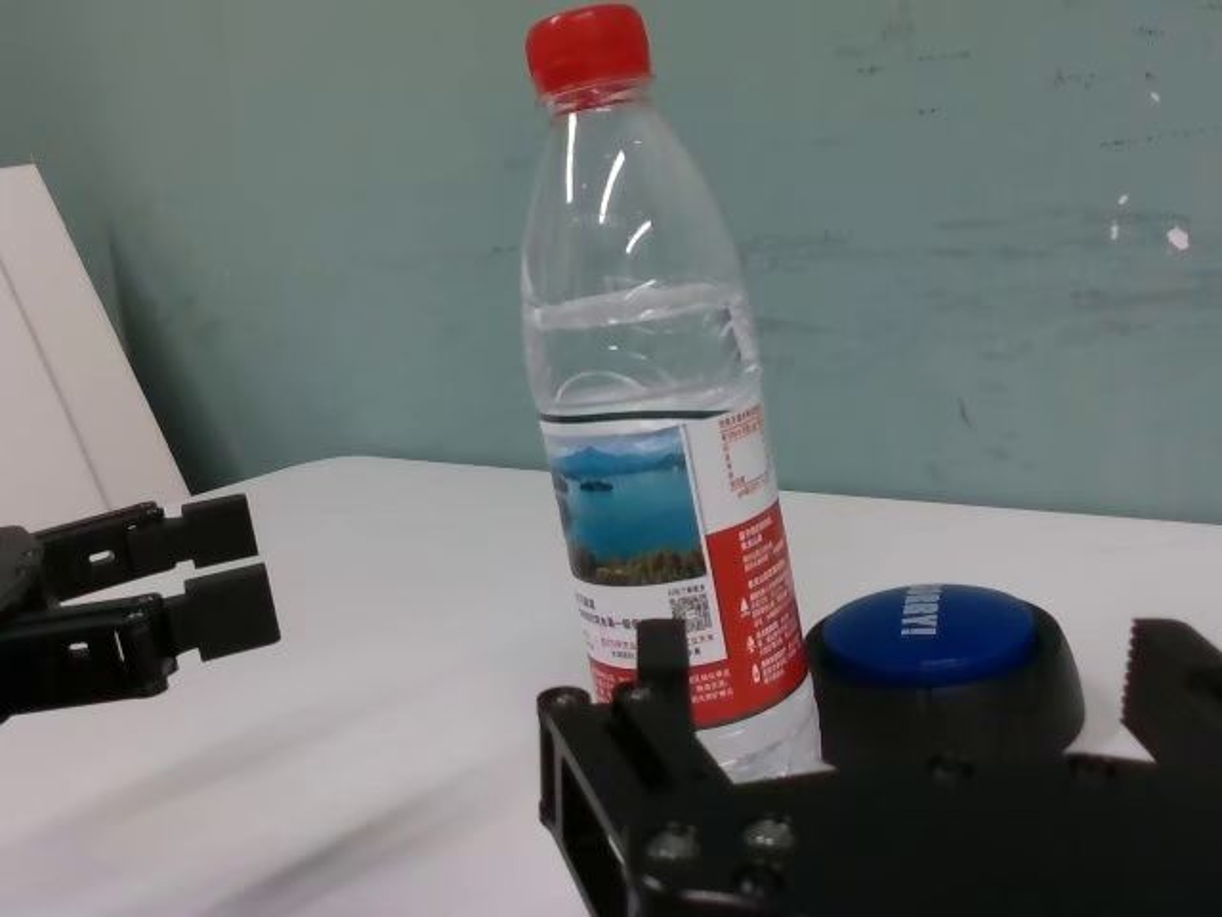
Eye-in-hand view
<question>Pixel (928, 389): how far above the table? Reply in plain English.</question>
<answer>It's 5.9 cm up.</answer>
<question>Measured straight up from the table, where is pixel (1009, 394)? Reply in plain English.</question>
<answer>It's 5.7 cm up.</answer>
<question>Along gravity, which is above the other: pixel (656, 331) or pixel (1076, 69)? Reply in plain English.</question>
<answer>Pixel (1076, 69) is higher.</answer>
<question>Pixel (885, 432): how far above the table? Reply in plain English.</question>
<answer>Its height is 3.6 cm.</answer>
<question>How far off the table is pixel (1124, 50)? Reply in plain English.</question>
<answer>It's 20.1 cm up.</answer>
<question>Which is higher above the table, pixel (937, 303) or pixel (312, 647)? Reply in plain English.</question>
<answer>It's pixel (937, 303).</answer>
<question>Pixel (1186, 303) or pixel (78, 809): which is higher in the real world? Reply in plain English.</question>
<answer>Pixel (1186, 303) is higher.</answer>
